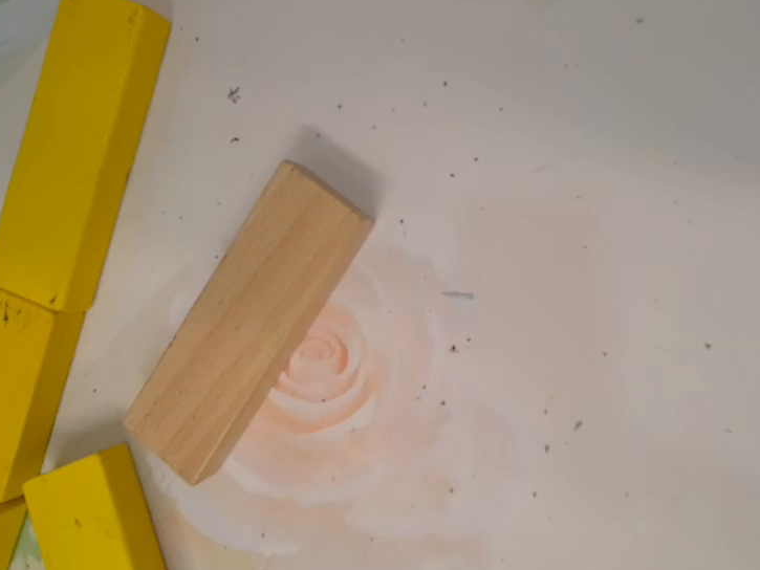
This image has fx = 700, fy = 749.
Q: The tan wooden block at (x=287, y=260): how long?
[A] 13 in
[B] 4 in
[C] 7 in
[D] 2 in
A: B
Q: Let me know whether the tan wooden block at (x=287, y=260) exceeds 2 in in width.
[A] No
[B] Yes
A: A
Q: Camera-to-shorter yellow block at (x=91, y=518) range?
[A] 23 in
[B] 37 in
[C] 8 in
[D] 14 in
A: C
